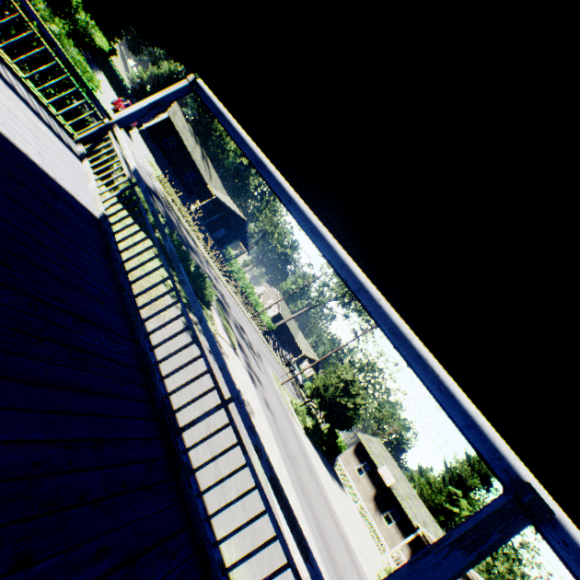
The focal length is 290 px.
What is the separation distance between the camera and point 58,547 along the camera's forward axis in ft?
6.42

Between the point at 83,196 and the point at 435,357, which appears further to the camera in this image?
the point at 83,196

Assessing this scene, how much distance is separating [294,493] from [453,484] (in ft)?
132

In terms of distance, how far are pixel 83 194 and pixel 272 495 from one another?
988cm

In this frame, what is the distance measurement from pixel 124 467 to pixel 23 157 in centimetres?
465

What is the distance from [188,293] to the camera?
4.77 m

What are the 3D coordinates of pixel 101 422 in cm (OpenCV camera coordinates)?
(-188, 132, 293)

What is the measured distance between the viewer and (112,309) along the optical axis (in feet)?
14.4

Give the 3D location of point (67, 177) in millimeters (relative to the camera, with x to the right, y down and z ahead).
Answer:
(-4206, -2135, 5535)

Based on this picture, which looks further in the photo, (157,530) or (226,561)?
(226,561)

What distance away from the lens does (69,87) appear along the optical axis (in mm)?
10105

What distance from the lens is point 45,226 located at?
3.92 meters

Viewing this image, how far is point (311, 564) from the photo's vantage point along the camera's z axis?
10.1 feet

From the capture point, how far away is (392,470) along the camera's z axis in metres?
34.9

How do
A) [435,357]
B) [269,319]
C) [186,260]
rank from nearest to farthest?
[435,357], [186,260], [269,319]

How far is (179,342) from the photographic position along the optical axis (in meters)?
9.18

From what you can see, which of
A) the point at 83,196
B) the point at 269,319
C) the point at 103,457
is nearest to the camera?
the point at 103,457

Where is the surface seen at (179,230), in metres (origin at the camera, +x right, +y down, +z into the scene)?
(-8.73, -4.72, 23.27)

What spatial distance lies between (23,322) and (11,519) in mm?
1614

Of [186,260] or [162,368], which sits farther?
[186,260]

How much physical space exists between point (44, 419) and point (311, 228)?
4.08 m

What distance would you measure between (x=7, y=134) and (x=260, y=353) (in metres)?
25.0

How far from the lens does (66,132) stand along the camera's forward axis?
22.8 ft
